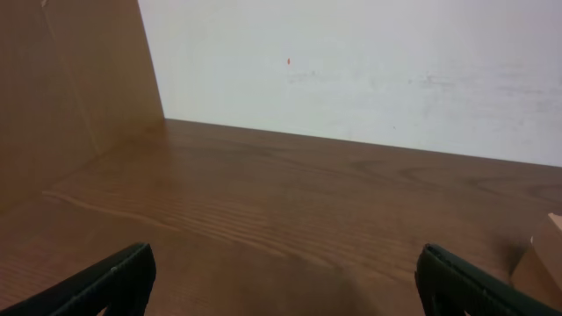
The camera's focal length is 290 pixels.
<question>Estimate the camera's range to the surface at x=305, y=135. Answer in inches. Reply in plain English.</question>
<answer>Somewhere near 26.7 in.</answer>
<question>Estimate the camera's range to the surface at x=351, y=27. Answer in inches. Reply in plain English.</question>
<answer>Somewhere near 20.9 in.</answer>
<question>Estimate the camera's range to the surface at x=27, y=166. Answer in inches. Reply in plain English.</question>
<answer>Somewhere near 18.7 in.</answer>
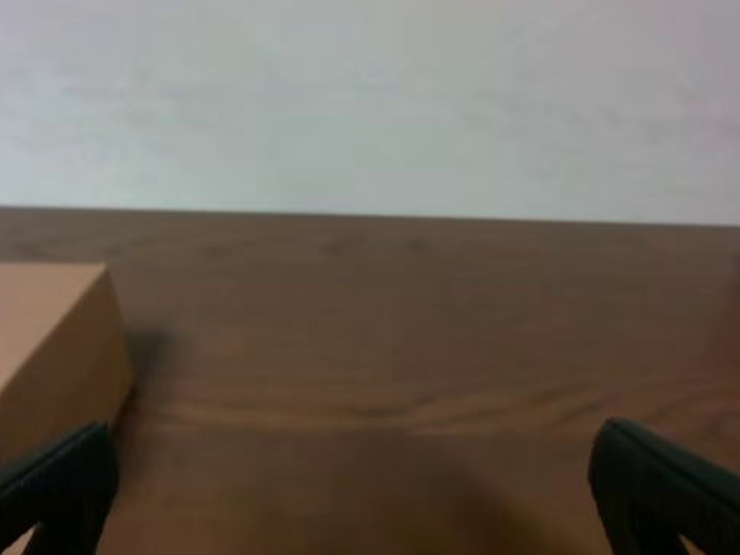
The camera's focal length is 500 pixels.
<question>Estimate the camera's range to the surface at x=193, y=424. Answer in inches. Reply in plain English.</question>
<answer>Somewhere near 13.1 in.</answer>
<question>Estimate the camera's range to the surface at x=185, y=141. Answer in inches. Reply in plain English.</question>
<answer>Somewhere near 22.7 in.</answer>
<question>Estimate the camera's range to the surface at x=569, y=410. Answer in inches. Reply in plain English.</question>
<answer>Somewhere near 14.4 in.</answer>
